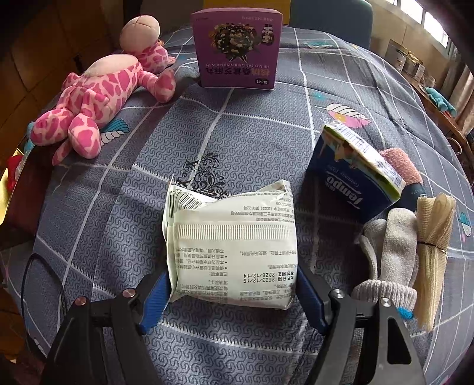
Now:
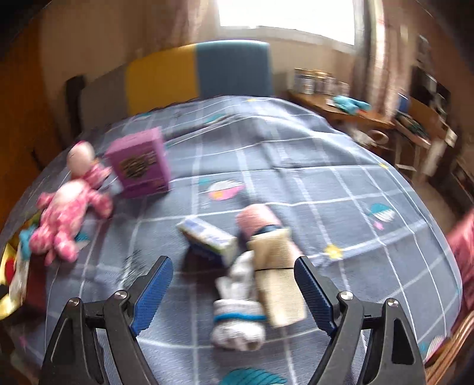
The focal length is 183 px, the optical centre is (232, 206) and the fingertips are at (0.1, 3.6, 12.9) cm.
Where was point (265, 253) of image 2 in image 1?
[441, 223]
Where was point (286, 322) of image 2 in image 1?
[432, 326]
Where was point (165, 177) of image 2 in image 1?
[272, 69]
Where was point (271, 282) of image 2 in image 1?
[436, 266]
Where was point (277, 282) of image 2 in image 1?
[437, 268]
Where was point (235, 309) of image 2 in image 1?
[401, 301]
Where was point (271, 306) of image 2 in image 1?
[432, 301]
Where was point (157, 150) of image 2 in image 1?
[276, 29]
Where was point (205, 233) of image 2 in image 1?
[373, 157]
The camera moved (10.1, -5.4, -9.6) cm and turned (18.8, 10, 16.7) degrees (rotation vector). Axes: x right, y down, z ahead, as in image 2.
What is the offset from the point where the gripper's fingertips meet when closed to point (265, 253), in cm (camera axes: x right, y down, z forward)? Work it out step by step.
Same point in image 1: (441, 223)
Lens distortion: too large to triangulate
Estimated depth ≈ 18.6 cm
Right of the camera ≈ 3.5 cm
Down from the camera ≈ 5.0 cm
Offset = (right, down, depth) - fingertips = (3.5, 5.0, 18.6) - (0.1, 3.6, 12.9) = (3.4, 1.4, 5.7) cm
Between the fingers? no
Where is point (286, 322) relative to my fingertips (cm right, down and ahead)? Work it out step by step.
Same point in image 1: (432, 326)
Lens distortion: too large to triangulate
Estimated depth ≈ 14.0 cm
Right of the camera ≈ 4.9 cm
Down from the camera ≈ 10.7 cm
Offset = (right, down, depth) - fingertips = (4.9, 10.7, 14.0) - (0.1, 3.6, 12.9) = (4.8, 7.1, 1.1) cm
Between the fingers? no
